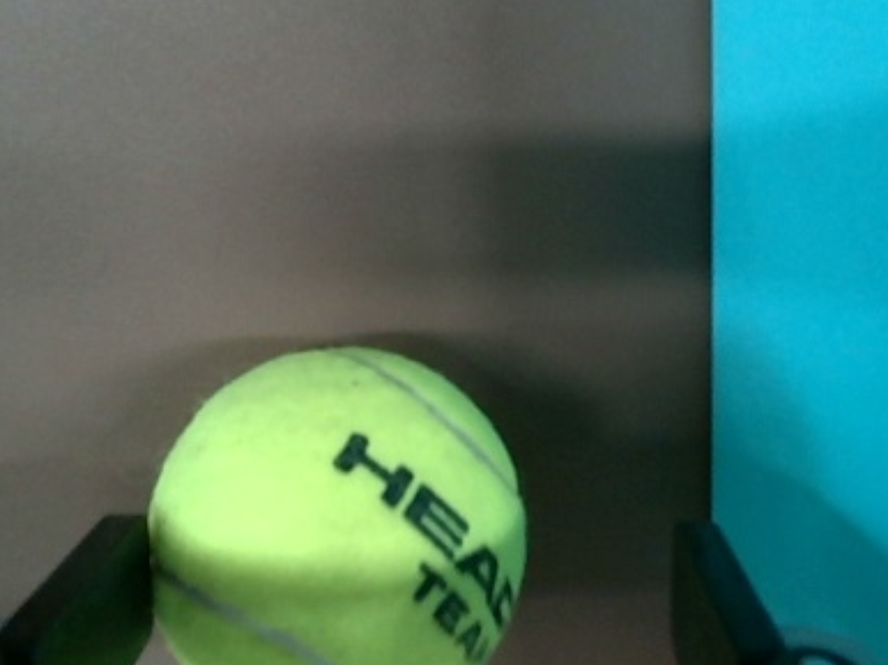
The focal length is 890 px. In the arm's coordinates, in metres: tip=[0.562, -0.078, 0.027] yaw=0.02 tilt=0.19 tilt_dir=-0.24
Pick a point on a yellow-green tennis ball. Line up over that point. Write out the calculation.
Yellow-green tennis ball: at (339, 548)
Going straight down, the gripper lands at: (418, 541)
Offset right in the image ≈ -0.015 m
Offset up in the image ≈ 0.015 m
Image right, in the arm's axes = (cos(yaw), sin(yaw)) = (cos(0.02), sin(0.02)) = (1.000, 0.020)
Image up, in the arm's axes = (-sin(yaw), cos(yaw)) = (-0.020, 1.000)
Move = offset right × image right + offset up × image up = -0.015 × (1.000, 0.020) + 0.015 × (-0.020, 1.000) = (-0.015, 0.015) m
Target = tip + move = (0.562, -0.078) + (-0.015, 0.015) = (0.547, -0.063) m
Distance to move = √((-0.015)² + 0.015²) = 0.021 m
Lined up already (within 0.02 m)? 0.021 ≥ 0.02, so no
